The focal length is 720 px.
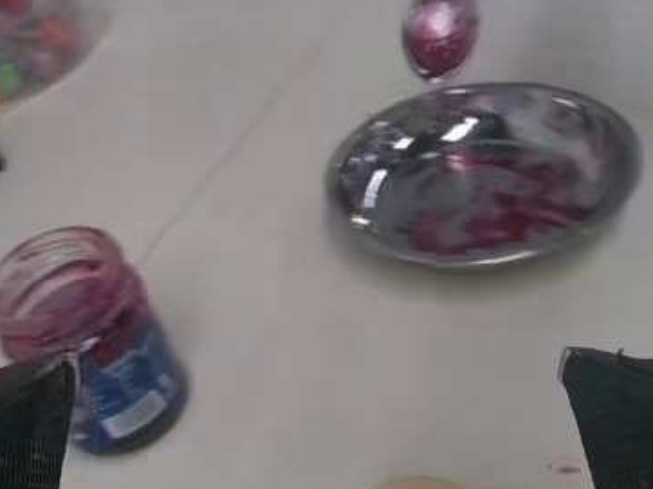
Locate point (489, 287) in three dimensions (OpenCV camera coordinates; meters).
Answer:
(0.070, 0.019, 0.316)

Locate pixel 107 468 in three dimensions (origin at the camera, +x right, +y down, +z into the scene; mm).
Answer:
(-89, 91, 279)

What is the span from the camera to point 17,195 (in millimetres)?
461

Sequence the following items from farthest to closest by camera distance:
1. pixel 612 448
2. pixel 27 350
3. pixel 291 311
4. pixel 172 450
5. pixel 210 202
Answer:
pixel 210 202 > pixel 291 311 > pixel 172 450 > pixel 27 350 > pixel 612 448

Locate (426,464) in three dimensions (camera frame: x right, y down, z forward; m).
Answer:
(0.036, 0.080, 0.256)

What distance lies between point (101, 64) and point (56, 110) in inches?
2.90

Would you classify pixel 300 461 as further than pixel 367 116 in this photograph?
No

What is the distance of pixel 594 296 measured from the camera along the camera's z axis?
30.1 cm

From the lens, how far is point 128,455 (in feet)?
0.924

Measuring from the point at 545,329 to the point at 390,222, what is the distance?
0.095 meters

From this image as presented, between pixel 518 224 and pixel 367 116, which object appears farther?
pixel 367 116

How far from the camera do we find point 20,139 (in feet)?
1.713

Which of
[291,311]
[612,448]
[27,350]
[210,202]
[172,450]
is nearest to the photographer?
[612,448]

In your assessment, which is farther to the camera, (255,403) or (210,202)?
(210,202)

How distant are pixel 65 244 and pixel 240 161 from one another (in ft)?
0.616

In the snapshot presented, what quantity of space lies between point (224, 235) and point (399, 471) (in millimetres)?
175

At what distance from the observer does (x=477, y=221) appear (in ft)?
1.128

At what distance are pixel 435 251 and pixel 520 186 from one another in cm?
5.8

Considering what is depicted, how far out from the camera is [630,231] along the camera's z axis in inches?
12.86

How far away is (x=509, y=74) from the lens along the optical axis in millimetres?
447

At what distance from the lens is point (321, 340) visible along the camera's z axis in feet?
1.023

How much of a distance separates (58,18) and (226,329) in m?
0.376

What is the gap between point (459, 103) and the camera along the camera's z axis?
385 mm
